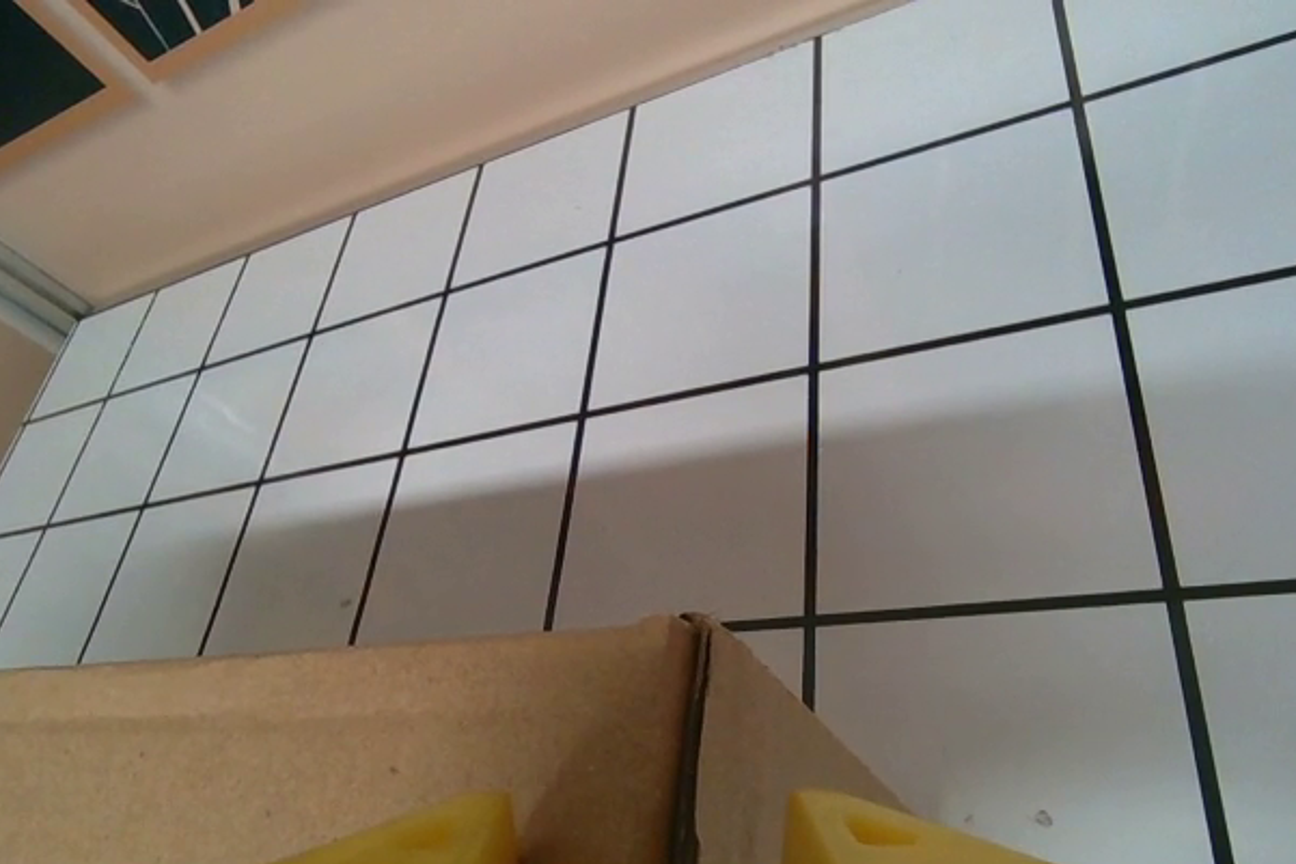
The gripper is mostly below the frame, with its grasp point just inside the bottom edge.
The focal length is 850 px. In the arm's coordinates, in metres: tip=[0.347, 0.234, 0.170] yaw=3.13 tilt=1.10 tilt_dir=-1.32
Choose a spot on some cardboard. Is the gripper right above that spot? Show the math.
Cardboard: at (113, 787)
Going straight down, the gripper lands at: (652, 840)
Error right in the picture ~ -0.095 m
Error up in the picture ~ 0.018 m
Picture right, in the arm's axes = (cos(yaw), sin(yaw)) = (cos(3.13), sin(3.13)) = (-1.000, 0.012)
Picture up, in the arm's axes = (-sin(yaw), cos(yaw)) = (-0.012, -1.000)
Move = error right * picture right + error up * picture up = -0.095 * (-1.000, 0.012) + 0.018 * (-0.012, -1.000) = (0.095, -0.019) m
Goal = tip + move = (0.347, 0.234) + (0.095, -0.019) = (0.442, 0.215) m
Distance to move = sqrt(0.095**2 + (-0.019)**2) = 0.097 m
Lined up (within 0.02 m)? 0.097 >= 0.02, so no
